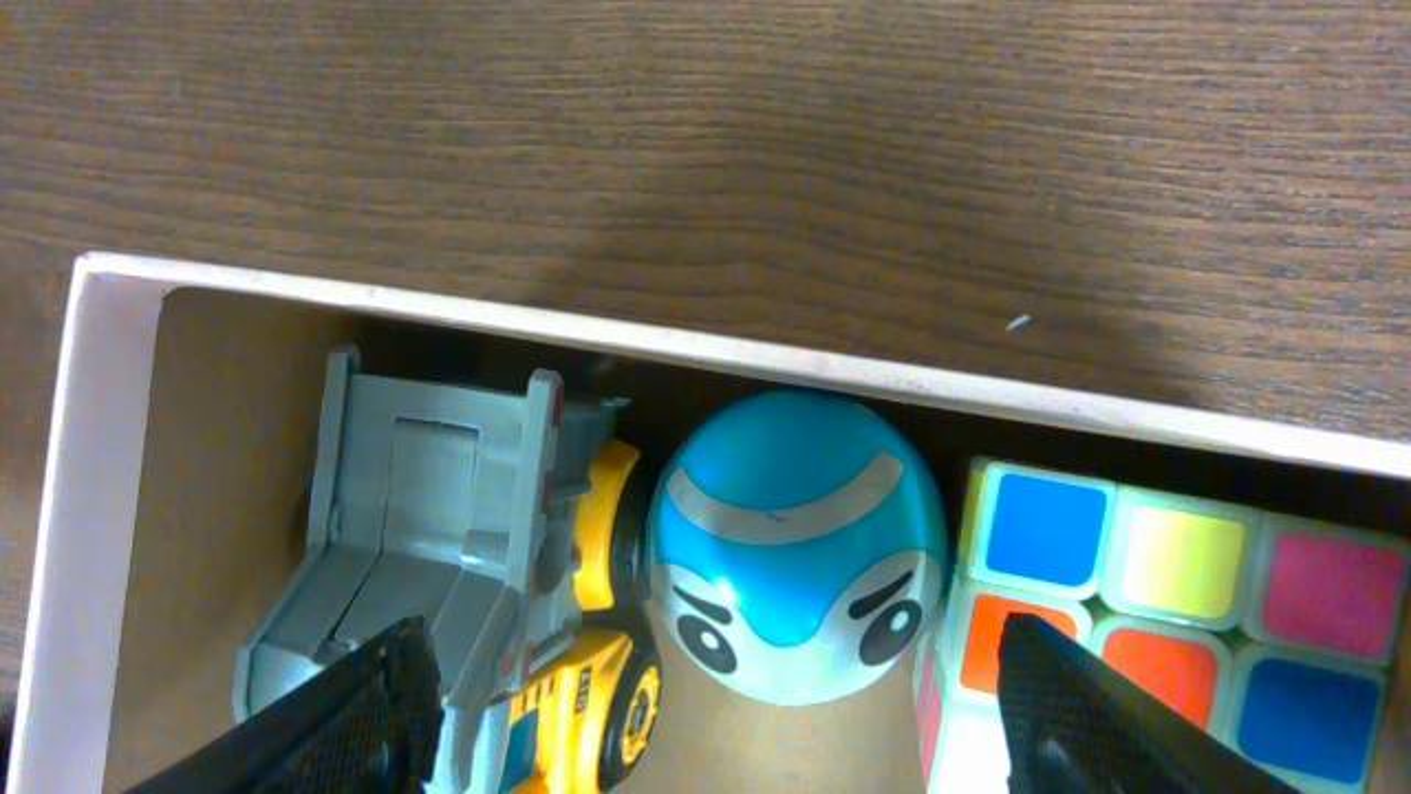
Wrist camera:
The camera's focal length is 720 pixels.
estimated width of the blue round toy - 5.4 cm
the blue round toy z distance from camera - 12.0 cm
